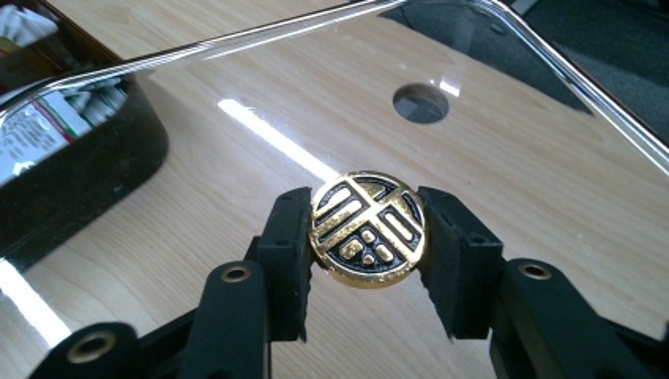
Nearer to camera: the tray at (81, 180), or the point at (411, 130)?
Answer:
Should be the tray at (81, 180).
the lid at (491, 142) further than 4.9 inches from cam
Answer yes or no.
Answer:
Yes
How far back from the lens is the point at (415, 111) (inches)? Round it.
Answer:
The depth is 12 inches.
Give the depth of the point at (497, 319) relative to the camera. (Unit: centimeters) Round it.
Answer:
The camera is 7 centimeters from the point at (497, 319).
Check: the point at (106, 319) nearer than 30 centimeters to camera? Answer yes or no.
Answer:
Yes
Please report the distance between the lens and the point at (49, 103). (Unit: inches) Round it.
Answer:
The depth is 9 inches.
